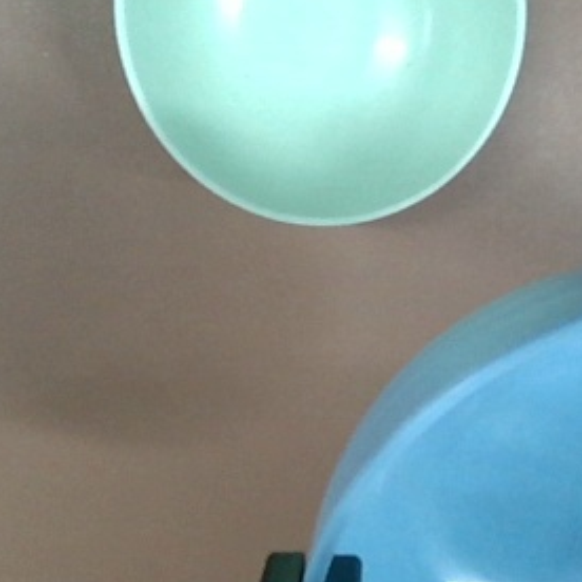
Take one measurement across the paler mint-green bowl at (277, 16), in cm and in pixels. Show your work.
Physical size ≈ 13.4 cm
Opposite edges: (114, 16), (524, 16)
Apparent size = 524 - 114 = 410 px
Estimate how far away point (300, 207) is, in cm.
28.8
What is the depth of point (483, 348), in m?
0.130
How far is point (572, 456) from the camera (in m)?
0.192
